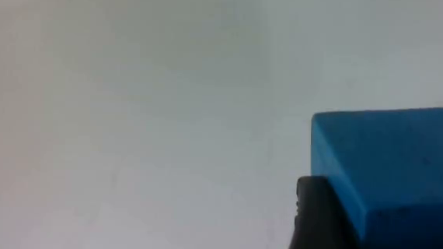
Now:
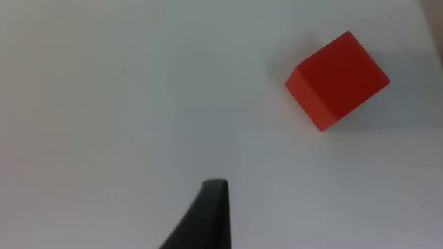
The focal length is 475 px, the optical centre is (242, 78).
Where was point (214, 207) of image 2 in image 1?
on the gripper
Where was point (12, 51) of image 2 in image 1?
out of view
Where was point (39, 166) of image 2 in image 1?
out of view
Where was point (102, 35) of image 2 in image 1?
out of view
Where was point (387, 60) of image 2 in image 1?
out of view
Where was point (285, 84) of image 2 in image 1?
out of view
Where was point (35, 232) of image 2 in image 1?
out of view
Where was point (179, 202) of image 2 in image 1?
out of view
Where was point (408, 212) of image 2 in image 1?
out of view
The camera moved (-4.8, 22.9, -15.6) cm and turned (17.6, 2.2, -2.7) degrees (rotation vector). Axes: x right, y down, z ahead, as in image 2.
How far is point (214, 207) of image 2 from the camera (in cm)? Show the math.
Match in image 1: it moves with the camera, so can't triangulate
Depth by eye ≈ 11.8 cm
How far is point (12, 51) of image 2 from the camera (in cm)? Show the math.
Match in image 1: out of view, so can't triangulate
Depth by eye ≈ 36.8 cm
